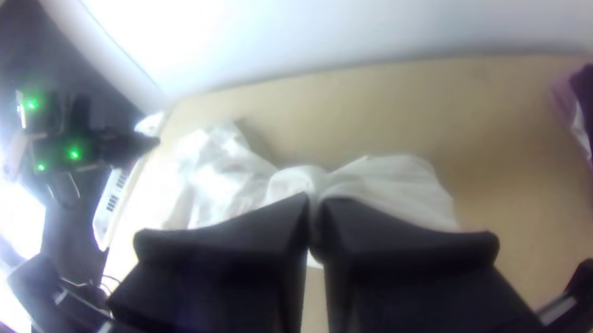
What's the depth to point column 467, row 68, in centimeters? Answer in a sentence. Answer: Measured from the camera, point column 467, row 68 is 33.5 cm away.
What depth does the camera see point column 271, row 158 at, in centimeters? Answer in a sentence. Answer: Along the camera's viewing axis, point column 271, row 158 is 45.9 cm out.
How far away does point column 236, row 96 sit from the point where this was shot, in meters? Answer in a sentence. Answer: Point column 236, row 96 has a depth from the camera of 0.638 m.
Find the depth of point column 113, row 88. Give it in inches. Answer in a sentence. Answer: The camera sees point column 113, row 88 at a depth of 53.0 in.
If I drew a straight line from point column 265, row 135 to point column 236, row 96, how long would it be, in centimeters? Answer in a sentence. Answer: From point column 265, row 135 to point column 236, row 96 it is 20.8 cm.
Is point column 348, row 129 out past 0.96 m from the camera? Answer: no
